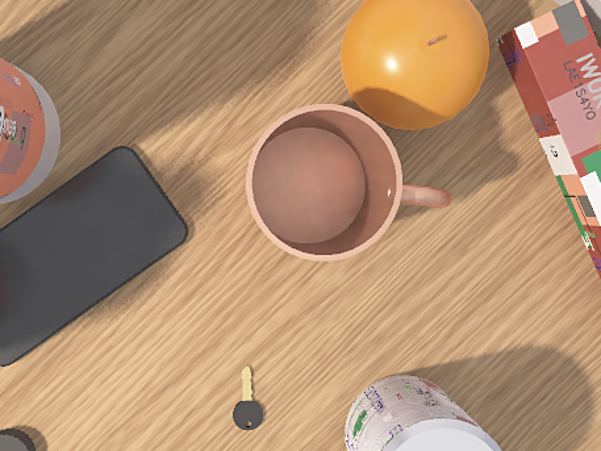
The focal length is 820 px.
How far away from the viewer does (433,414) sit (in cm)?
42.6

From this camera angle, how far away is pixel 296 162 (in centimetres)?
51.1

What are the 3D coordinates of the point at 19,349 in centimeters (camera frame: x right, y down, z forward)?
(-17.5, 7.7, 49.8)

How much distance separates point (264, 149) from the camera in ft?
1.670

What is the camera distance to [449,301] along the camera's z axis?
525 mm

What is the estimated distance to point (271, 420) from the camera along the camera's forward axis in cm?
51.9

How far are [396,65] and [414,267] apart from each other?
5.49 inches

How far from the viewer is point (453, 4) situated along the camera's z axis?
1.467 feet

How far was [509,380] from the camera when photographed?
530 millimetres

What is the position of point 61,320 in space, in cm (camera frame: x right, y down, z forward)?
(-14.9, 5.9, 49.9)

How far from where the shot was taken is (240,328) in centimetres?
51.6

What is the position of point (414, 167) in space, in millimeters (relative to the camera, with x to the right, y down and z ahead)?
(72, -36, 520)

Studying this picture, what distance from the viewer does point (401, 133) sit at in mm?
519
